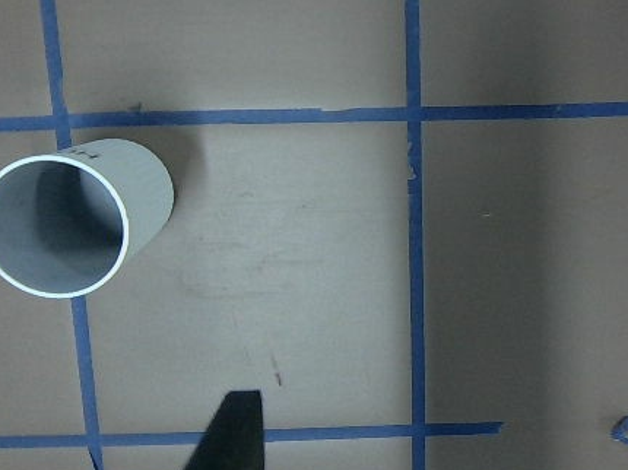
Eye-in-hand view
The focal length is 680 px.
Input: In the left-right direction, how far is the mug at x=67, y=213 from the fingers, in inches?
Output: Left: 10 inches.
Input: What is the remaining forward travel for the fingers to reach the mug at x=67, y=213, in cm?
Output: 30 centimeters.
